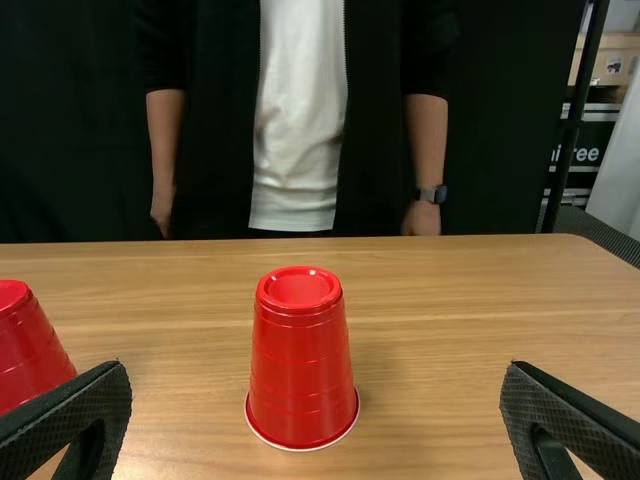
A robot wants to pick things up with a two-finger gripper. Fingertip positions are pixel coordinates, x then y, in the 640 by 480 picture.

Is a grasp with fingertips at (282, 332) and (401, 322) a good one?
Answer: No

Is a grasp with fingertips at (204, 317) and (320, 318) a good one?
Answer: No

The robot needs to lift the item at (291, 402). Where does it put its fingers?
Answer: [[239, 331], [361, 325]]

